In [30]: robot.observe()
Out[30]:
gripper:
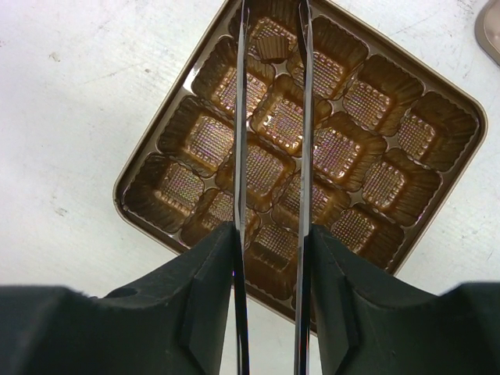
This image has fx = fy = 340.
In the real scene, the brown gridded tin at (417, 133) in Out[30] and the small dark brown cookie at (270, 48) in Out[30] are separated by 4.9in, point to point.
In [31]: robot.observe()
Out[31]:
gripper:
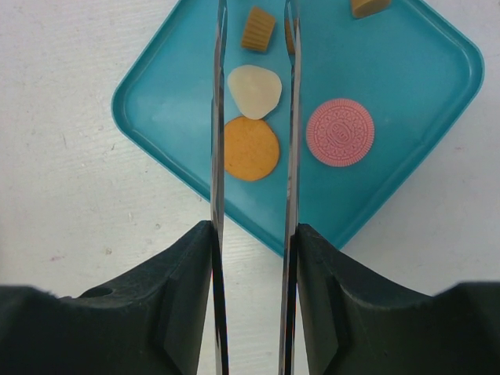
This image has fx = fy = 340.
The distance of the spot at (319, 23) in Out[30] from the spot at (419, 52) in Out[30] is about 3.8in.
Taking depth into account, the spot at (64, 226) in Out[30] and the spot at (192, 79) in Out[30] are 6.4in apart.
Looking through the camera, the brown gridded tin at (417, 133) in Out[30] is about 9.6in away.
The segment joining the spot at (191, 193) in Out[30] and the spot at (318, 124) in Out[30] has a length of 4.4in.
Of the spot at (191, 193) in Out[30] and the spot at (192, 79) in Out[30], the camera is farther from the spot at (191, 193) in Out[30].
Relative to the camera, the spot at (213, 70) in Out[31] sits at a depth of 8.9in.
